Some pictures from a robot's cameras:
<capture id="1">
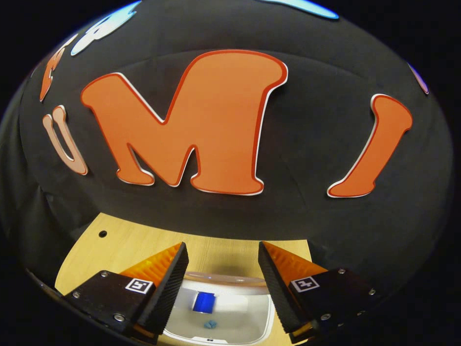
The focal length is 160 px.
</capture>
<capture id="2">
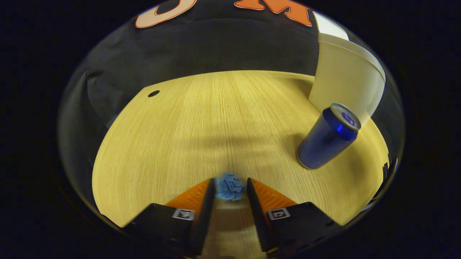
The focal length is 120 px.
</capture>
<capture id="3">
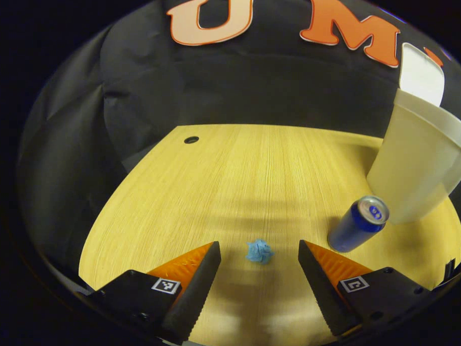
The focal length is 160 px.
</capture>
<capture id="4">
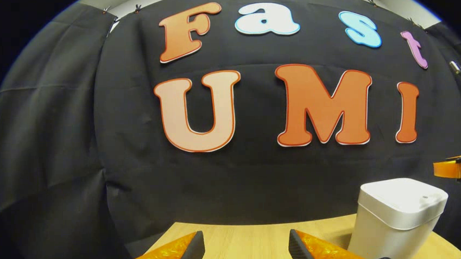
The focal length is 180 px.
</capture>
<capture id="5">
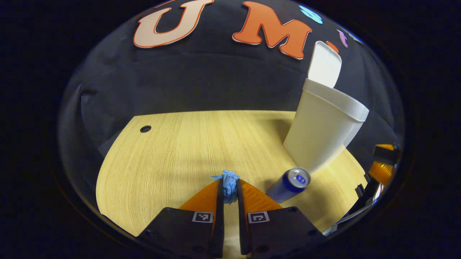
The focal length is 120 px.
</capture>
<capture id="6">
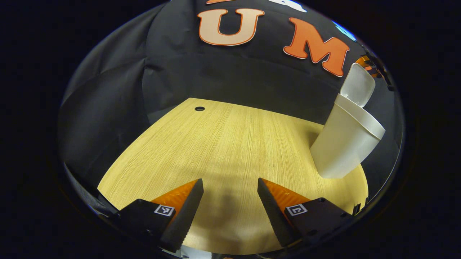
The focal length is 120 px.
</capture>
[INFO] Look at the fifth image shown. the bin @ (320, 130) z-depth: 9.0in
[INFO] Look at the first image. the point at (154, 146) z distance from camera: 10.0in
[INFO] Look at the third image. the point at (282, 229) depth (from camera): 9.0in
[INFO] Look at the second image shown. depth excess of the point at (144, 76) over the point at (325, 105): 6.4in
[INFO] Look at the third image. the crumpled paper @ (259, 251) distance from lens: 8.0in
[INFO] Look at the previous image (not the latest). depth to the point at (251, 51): 15.1in
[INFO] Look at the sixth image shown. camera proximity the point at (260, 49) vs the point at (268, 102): the point at (260, 49)
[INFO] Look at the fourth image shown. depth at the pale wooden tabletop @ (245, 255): 15.3in
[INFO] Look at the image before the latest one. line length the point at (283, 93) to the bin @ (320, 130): 15.2in
